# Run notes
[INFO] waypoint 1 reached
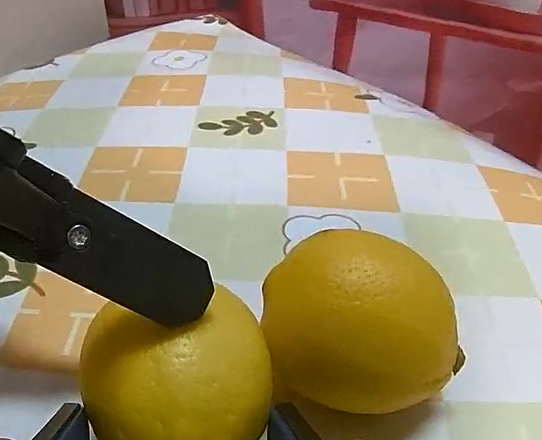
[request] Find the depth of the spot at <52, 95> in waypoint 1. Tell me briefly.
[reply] About 15.6 inches from the camera.
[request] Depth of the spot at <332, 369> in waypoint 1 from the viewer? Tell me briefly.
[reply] 6.4 inches from the camera.
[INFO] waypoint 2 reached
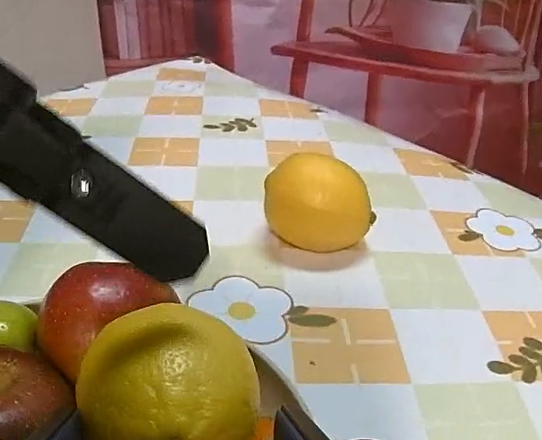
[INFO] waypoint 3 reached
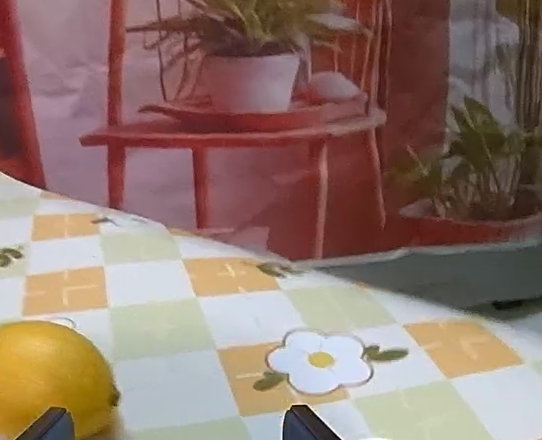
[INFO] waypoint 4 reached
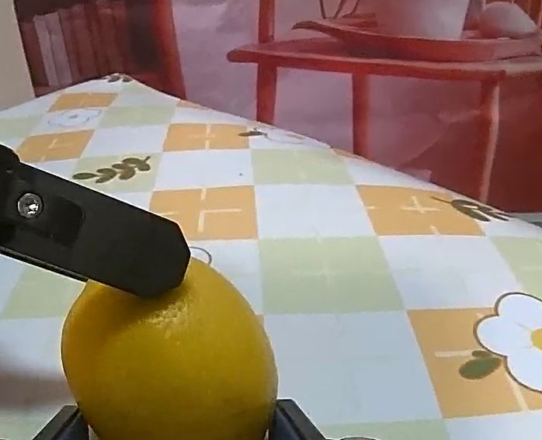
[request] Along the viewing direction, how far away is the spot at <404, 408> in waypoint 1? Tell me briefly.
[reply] Roughly 6.7 inches from the viewpoint.
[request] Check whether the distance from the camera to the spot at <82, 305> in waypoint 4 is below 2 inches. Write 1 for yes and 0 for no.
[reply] 0
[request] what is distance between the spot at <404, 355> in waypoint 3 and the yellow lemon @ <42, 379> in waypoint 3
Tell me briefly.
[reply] Straight line: 7.5 inches.
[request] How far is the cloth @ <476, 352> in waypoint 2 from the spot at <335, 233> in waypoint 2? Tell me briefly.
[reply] Approximately 4.1 inches.
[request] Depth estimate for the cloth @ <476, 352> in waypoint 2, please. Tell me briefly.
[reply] Maybe 11.1 inches.
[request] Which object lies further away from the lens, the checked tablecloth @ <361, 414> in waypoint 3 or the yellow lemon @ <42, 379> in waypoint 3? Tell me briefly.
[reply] That would be the checked tablecloth.
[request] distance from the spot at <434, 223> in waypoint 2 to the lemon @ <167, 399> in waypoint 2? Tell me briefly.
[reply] roughly 12.0 inches
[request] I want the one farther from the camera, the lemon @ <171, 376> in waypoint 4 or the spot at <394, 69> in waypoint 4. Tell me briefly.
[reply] I think the spot at <394, 69> in waypoint 4.
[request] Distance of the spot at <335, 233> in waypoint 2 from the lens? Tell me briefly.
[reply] 13.0 inches.
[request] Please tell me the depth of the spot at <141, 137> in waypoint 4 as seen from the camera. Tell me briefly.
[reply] Around 15.3 inches.
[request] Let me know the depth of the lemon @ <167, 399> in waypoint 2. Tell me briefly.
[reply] About 4.7 inches from the camera.
